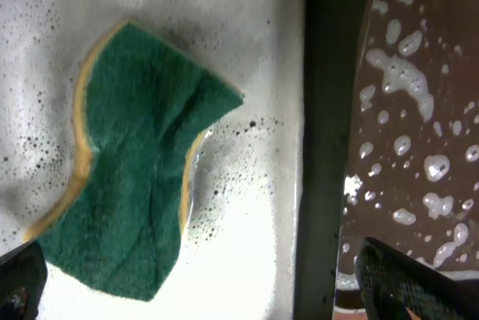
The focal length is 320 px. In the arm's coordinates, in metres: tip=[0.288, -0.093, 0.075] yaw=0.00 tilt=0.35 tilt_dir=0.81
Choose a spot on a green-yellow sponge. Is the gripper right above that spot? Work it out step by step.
Green-yellow sponge: pixel (151, 99)
Spot straight below the gripper: (169, 187)
Offset right in the image ≈ -0.008 m
Offset up in the image ≈ 0.043 m
Image right, in the arm's axes = (cos(yaw), sin(yaw)) = (cos(0.00), sin(0.00)) = (1.000, 0.000)
Image up, in the arm's axes = (-sin(yaw), cos(yaw)) = (0.000, 1.000)
Move = offset right * image right + offset up * image up = -0.008 * (1.000, 0.000) + 0.043 * (0.000, 1.000) = (-0.008, 0.043) m
New position = tip + move = (0.288, -0.093) + (-0.008, 0.043) = (0.280, -0.050) m
Distance to move = sqrt((-0.008)^2 + 0.043^2) = 0.044 m
Lined up (within 0.02 m)? 0.044 >= 0.02, so no
